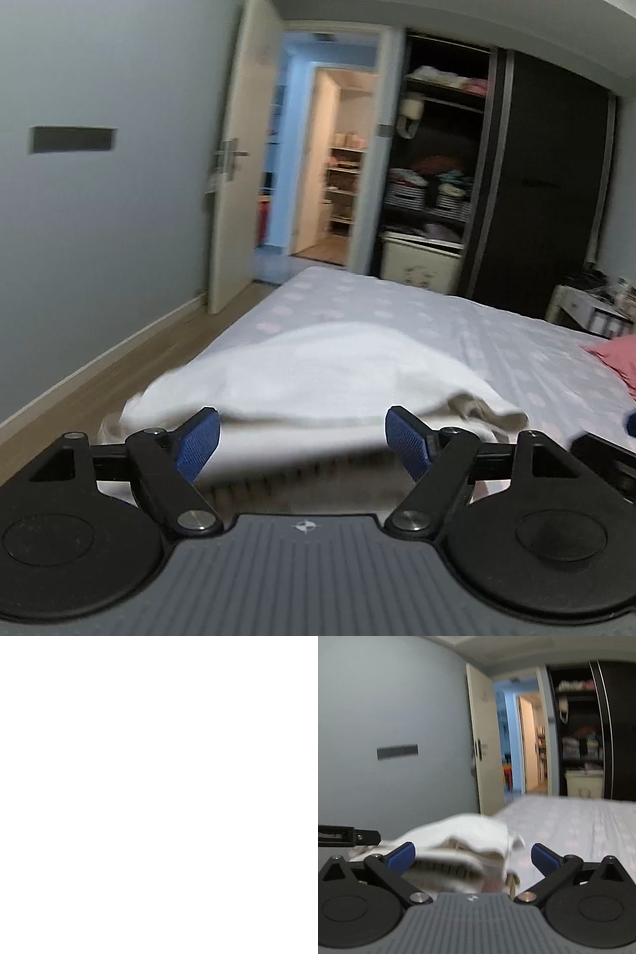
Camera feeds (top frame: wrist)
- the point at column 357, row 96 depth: 3.81m
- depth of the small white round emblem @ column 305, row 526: 0.06m
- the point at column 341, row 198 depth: 4.69m
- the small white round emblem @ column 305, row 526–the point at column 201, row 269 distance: 2.22m
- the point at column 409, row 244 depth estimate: 2.69m
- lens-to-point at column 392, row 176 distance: 2.64m
